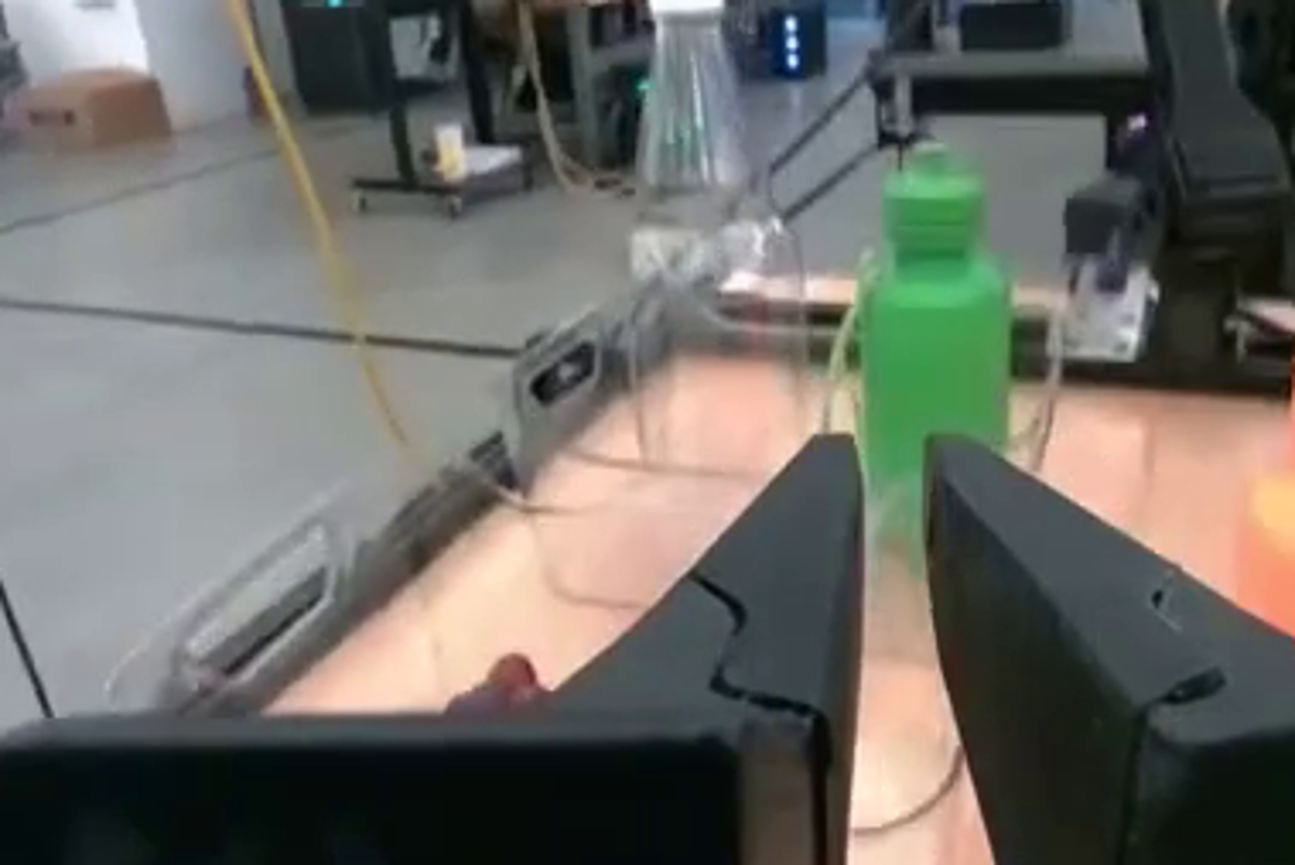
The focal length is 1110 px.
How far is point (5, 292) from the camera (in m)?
3.897
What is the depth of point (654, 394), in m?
0.519
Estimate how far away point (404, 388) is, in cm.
286.7
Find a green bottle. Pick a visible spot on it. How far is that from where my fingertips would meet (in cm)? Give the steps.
Where the fingertips would meet: at (883, 472), depth ≈ 11.0 cm
Green bottle: at (934, 319), depth ≈ 49.9 cm
Forward = object depth - fingertip depth = 49.9 - 11.0 = 38.9 cm
Right of the fingertips ≈ 5.9 cm
Down from the fingertips ≈ -0.1 cm
Distance = √(forward² + right² + down²) = √(38.9² + 5.9² + (-0.1)²) = 39.3 cm
